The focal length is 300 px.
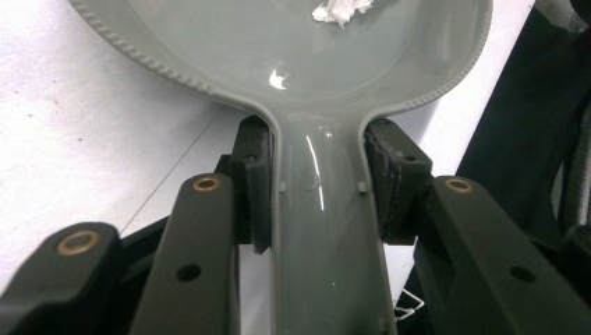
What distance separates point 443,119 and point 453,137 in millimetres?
10

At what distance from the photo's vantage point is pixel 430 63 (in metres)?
0.123

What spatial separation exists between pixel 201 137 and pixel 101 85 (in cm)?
4.2

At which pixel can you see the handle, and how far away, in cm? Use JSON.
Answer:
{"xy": [317, 231], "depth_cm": 8.4}

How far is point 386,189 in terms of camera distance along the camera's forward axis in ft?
0.271

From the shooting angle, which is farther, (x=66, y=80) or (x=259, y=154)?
(x=66, y=80)

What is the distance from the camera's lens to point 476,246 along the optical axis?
0.189ft

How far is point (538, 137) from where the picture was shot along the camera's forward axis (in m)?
0.238

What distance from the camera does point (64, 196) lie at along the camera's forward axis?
103mm

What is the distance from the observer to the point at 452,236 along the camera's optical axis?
0.064m

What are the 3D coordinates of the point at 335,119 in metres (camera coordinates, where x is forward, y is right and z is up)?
(0.100, 0.014, 0.016)

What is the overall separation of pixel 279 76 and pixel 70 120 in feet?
0.258

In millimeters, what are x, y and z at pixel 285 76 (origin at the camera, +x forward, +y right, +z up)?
(120, -4, 36)

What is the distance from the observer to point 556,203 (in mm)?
235

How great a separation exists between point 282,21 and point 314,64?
0.023 m

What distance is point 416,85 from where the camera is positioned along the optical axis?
0.115 metres

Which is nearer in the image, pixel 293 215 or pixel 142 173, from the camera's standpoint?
pixel 293 215

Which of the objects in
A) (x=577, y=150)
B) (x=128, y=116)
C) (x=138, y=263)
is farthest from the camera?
(x=577, y=150)
